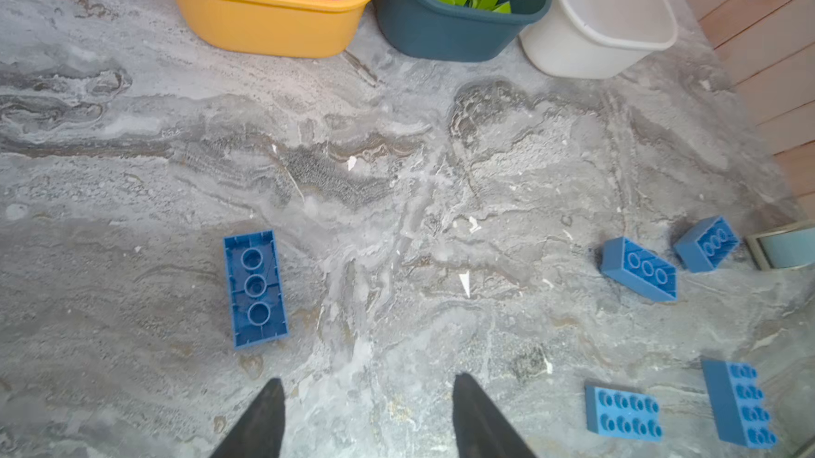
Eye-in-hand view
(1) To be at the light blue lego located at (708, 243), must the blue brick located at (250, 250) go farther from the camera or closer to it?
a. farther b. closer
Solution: a. farther
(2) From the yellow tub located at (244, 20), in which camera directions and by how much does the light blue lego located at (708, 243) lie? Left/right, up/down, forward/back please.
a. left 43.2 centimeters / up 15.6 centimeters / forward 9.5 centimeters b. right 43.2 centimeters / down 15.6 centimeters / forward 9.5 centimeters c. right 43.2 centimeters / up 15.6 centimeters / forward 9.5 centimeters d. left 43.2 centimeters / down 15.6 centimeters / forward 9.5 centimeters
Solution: b. right 43.2 centimeters / down 15.6 centimeters / forward 9.5 centimeters
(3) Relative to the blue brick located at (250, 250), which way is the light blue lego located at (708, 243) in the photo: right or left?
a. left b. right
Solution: b. right
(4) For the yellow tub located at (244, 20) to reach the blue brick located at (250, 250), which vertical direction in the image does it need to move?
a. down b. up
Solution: a. down
